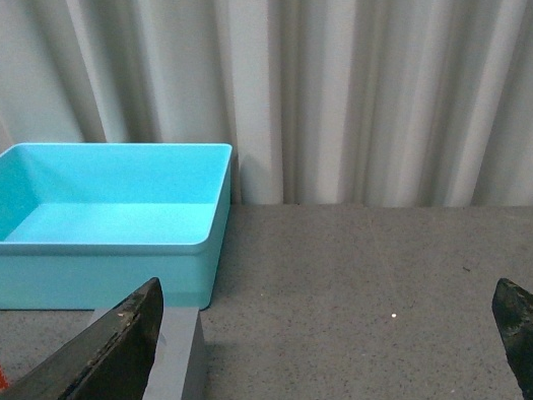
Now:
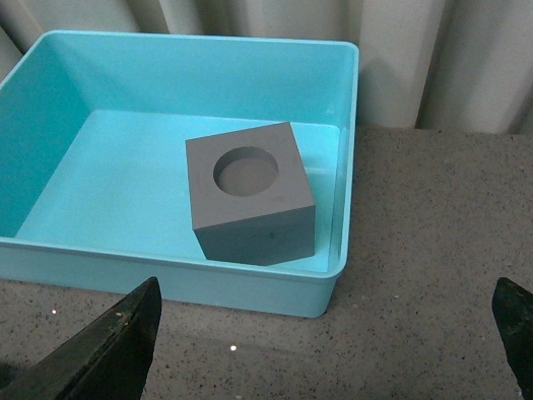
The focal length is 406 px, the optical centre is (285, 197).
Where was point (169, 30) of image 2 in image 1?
[105, 142]
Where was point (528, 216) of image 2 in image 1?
[354, 245]
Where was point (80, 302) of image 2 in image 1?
[15, 320]
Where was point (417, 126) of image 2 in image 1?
[284, 202]
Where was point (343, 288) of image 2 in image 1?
[223, 293]
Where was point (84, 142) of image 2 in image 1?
[30, 224]
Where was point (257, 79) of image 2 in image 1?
[167, 172]
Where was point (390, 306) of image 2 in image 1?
[256, 300]
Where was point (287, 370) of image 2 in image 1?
hidden
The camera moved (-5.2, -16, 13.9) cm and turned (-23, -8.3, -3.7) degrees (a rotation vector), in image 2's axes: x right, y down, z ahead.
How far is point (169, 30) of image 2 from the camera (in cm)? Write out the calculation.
In image 1: (105, 142)
Lens distortion: small
With the camera's turn undone = (105, 142) rotated by (23, 8.3, 3.7) degrees = (161, -47)
Shift in y = -47 - 30 = -77 px
Pixels from centre = -47 - 197 = -244 px
Depth = (focal length * move down - pixels from centre * move ahead) / shift = (406 * (-16) - (-244) * 13.9) / (-77) = (-6496 - (-3391.6)) / (-77) = -3104.4 / (-77) = 40.3 cm
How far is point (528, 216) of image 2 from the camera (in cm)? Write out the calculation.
In image 1: (354, 245)
Lens distortion: small
With the camera's turn undone = (354, 245) rotated by (23, 8.3, 3.7) degrees = (423, 84)
Shift in y = 84 - 216 = -132 px
Pixels from centre = 84 - 197 = -113 px
Depth = (focal length * move down - pixels from centre * move ahead) / shift = (406 * (-16) - (-113) * 13.9) / (-132) = (-6496 - (-1570.7)) / (-132) = -4925.3 / (-132) = 37.3 cm
